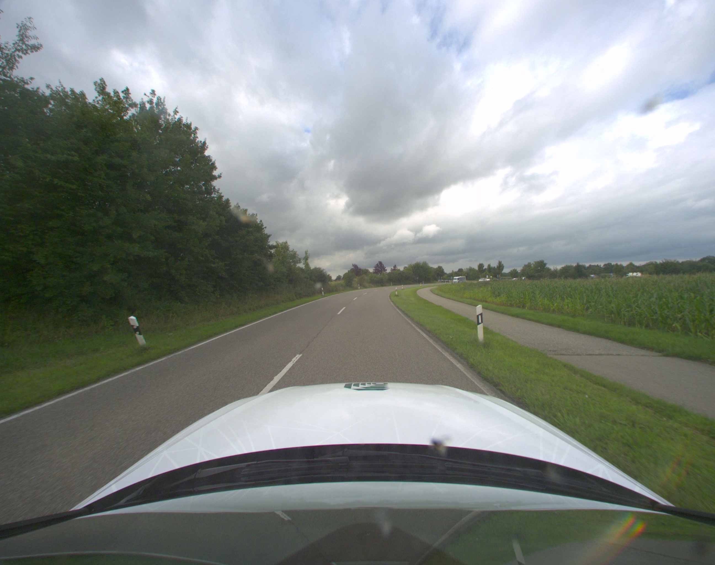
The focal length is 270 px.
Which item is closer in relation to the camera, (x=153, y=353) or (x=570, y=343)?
(x=153, y=353)

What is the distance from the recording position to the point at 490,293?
22.2 meters

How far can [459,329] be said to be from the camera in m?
8.84

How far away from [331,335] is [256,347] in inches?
89.8

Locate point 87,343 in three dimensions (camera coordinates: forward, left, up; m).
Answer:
(8.05, 8.29, -1.87)

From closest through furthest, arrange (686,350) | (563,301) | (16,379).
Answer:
(16,379), (686,350), (563,301)

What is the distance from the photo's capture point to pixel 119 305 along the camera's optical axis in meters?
11.6

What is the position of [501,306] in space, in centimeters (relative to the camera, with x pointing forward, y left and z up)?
(1688, -874, -160)

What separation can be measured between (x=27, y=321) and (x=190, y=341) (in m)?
6.29

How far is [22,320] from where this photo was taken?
8.67 metres

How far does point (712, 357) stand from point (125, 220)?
57.6 feet

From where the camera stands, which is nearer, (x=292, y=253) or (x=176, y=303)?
(x=176, y=303)

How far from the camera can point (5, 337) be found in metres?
7.69

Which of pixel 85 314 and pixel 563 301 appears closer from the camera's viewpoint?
pixel 85 314

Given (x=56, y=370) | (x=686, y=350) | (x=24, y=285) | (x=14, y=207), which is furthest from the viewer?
(x=24, y=285)

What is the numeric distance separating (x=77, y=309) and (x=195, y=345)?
234 inches

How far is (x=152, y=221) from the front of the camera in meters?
10.5

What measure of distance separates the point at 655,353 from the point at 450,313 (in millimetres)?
8460

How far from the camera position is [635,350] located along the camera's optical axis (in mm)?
6853

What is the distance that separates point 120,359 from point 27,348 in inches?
158

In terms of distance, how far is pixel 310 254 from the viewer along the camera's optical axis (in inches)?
1564

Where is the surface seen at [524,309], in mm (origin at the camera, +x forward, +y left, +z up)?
(14486, -8750, -1554)

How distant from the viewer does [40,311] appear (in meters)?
9.50
